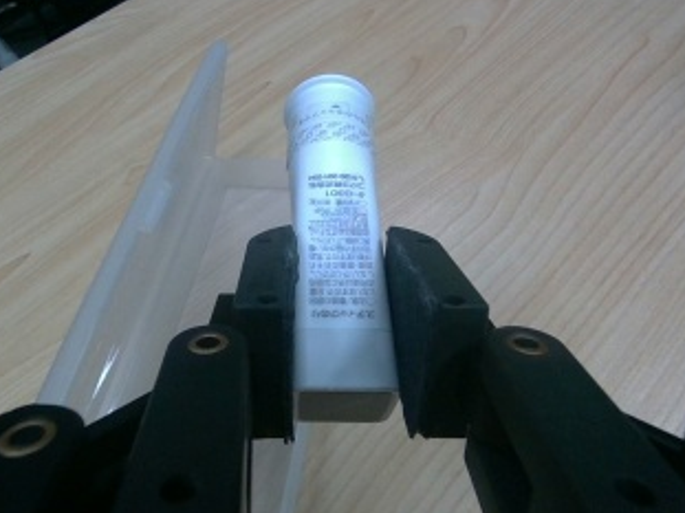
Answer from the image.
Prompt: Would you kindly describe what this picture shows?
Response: A black gripper is holding a white container with printed text above a light wood-grain surface, with a translucent plastic case lying open behind it.

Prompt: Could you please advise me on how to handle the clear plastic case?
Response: Hold it gently by its sides and avoid bending it, as thin plastic can crack.

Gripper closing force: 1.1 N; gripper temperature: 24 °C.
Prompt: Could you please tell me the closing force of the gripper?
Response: 1.1 N

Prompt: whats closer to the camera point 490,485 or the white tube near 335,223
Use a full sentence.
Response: Comparing how far point 490,485 and the white tube near 335,223 are from the camera, the nearer is point 490,485.

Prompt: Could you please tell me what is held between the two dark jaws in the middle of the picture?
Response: It is a white tube-shaped container with small printed text on it.

